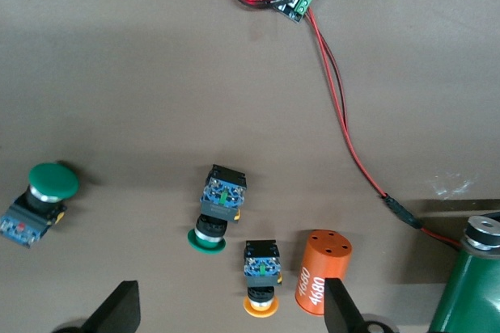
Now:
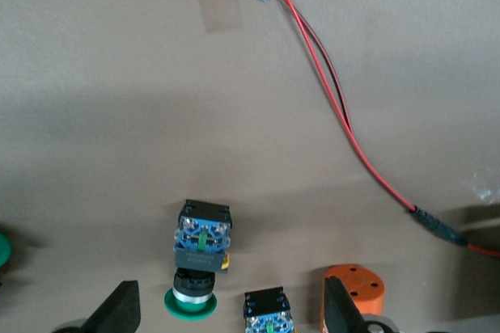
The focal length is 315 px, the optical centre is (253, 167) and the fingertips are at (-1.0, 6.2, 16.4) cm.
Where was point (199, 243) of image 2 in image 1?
[221, 198]
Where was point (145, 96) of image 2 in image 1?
[194, 82]
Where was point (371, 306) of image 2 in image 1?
[339, 262]
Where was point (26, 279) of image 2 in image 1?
[84, 207]
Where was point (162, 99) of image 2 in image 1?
[206, 86]
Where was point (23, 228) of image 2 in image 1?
[87, 169]
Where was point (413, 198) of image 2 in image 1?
[386, 187]
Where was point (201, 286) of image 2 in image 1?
[217, 230]
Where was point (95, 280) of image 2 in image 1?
[136, 214]
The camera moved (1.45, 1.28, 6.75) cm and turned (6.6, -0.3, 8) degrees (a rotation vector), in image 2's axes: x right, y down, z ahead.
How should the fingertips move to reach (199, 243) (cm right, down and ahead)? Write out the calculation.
Same point in image 1: (221, 198)
Lens distortion: small
Corrected for the turn = (221, 198) rotated by (-6.6, 0.3, -8) degrees = (229, 239)
Shift in x = 229 − 199 = 30 px
Pixels from centre = 229 − 253 = -24 px
Depth = (focal length × move right − pixels from centre × move ahead) ÷ shift = (315 × 1.45 − (-24) × 6.75) ÷ 30 = (456.75 − (-162)) ÷ 30 = 618.75 ÷ 30 = 20.6 cm
Right of the camera = (x − centre x) × depth ÷ focal length = (199 − 253) × 20.6 ÷ 315 = -3.5 cm
Down from the camera = (y − centre y) × depth ÷ focal length = (243 − 167) × 20.6 ÷ 315 = 5.0 cm
Offset = (right, down, depth) − fingertips = (-3.5, 5.0, 20.6) − (-1.0, 6.2, 16.4) = (-2.5, -1.2, 4.2) cm
Between the fingers? no
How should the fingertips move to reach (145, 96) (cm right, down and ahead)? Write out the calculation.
Same point in image 1: (194, 82)
Lens distortion: small
Corrected for the turn = (194, 82) rotated by (-6.6, 0.3, -8) degrees = (189, 128)
Shift in x = 189 − 145 = 44 px
Pixels from centre = 189 − 253 = -64 px
Depth = (focal length × move right − pixels from centre × move ahead) ÷ shift = (315 × 1.45 − (-64) × 6.75) ÷ 44 = (456.75 − (-432)) ÷ 44 = 888.75 ÷ 44 = 20.2 cm
Right of the camera = (x − centre x) × depth ÷ focal length = (145 − 253) × 20.2 ÷ 315 = -6.9 cm
Down from the camera = (y − centre y) × depth ÷ focal length = (96 − 167) × 20.2 ÷ 315 = -4.6 cm
Offset = (right, down, depth) − fingertips = (-6.9, -4.6, 20.2) − (-1.0, 6.2, 16.4) = (-5.9, -10.8, 3.8) cm
Between the fingers? no
